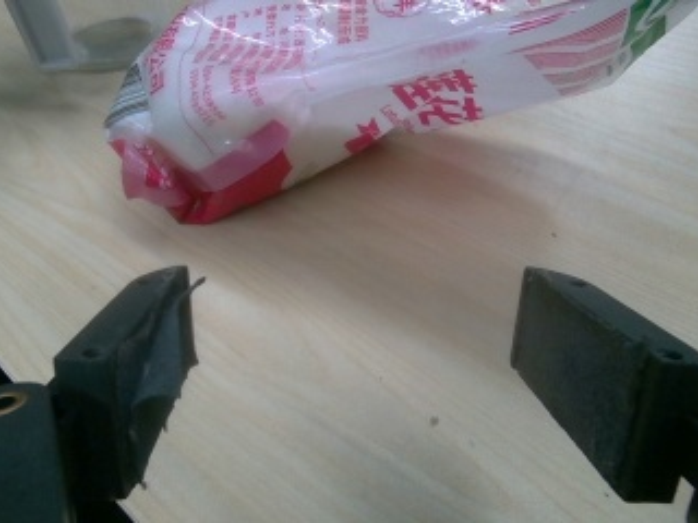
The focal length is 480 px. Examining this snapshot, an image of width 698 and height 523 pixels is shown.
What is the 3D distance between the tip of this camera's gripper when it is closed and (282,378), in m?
0.051

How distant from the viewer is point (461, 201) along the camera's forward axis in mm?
197

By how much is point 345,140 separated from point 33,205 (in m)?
0.144

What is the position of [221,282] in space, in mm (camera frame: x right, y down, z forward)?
(-47, 8, 172)

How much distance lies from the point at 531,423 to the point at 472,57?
11.2 cm

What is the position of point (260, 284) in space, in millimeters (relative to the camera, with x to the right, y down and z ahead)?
(-32, 8, 171)

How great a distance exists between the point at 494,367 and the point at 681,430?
8.0 centimetres

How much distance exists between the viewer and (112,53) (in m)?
0.282

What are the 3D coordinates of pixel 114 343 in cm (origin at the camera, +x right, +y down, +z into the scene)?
(-3.4, 1.2, 6.5)

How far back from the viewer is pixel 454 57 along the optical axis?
0.152 m

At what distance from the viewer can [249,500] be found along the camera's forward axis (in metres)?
0.126

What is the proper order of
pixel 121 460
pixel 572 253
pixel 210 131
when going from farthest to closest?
pixel 572 253 > pixel 210 131 > pixel 121 460

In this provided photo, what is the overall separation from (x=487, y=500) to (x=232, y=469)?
0.069 metres

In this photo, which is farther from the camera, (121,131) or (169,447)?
(121,131)

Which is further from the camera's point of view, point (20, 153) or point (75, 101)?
point (75, 101)

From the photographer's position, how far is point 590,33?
0.150m

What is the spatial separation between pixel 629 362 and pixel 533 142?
0.555 feet

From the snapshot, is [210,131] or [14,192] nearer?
[210,131]

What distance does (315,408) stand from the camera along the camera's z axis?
0.142 m

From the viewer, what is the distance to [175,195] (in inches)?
6.66

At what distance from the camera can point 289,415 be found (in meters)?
0.141

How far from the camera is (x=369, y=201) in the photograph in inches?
7.78

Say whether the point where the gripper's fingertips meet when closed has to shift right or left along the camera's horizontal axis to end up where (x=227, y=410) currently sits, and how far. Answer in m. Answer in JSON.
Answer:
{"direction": "left", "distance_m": 0.036}

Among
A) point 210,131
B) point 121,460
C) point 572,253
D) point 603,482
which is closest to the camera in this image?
point 121,460

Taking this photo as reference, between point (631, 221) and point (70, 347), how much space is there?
19.5 centimetres

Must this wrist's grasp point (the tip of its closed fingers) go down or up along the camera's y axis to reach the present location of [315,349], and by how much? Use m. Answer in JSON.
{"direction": "down", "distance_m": 0.023}

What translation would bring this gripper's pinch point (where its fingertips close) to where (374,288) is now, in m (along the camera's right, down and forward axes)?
(0.009, 0.003, 0.057)
